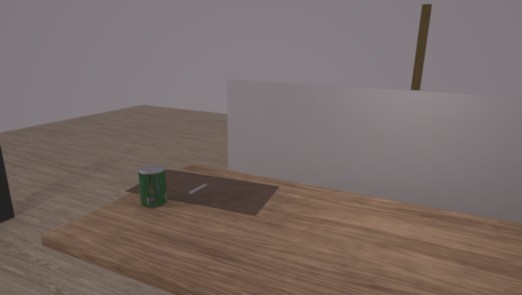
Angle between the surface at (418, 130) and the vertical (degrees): 0
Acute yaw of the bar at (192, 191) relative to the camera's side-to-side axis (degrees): 62
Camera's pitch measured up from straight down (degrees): 74
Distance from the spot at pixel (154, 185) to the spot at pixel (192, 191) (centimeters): 15.5
